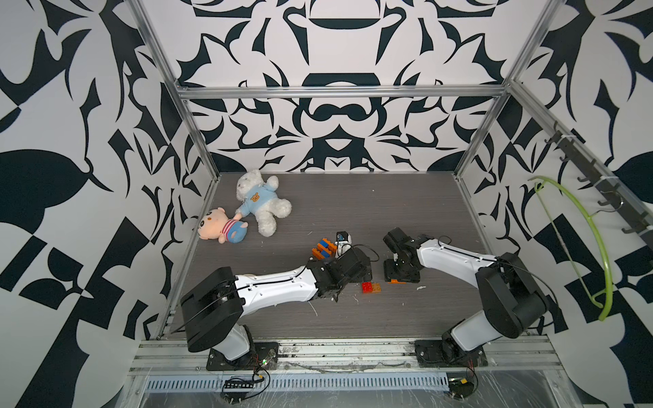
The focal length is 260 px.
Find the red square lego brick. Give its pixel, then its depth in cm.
(367, 287), 85.7 cm
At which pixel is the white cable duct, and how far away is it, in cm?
(213, 382), 71.3 cm
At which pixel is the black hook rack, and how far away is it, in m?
(638, 223), 0.515 m
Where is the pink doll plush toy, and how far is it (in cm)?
(215, 224), 94.7 cm
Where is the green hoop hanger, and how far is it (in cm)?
(537, 181), 80.7 cm
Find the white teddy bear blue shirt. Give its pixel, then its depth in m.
(258, 197), 1.024 m
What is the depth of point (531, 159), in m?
0.851
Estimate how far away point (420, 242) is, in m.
0.665
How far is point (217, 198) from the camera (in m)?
1.180
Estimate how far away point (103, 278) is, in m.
0.652
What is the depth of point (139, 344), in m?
0.773
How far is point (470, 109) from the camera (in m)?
1.028
